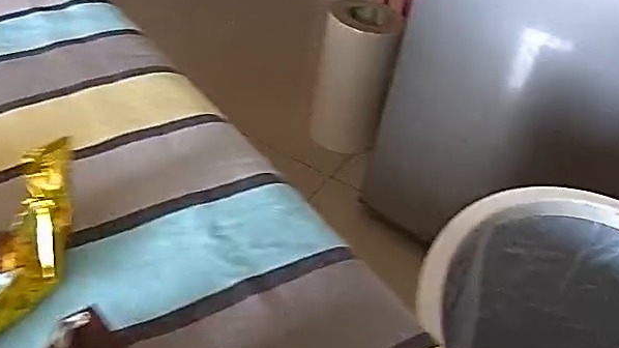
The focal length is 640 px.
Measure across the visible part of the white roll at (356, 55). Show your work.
Real span ≈ 27.8 cm
Edges: (337, 153), (368, 1)
Span in pixels = √((368 − 337)² + (153 − 1)²) = 155 px
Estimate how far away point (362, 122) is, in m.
1.096
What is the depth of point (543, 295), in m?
0.416
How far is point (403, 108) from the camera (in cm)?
85.5
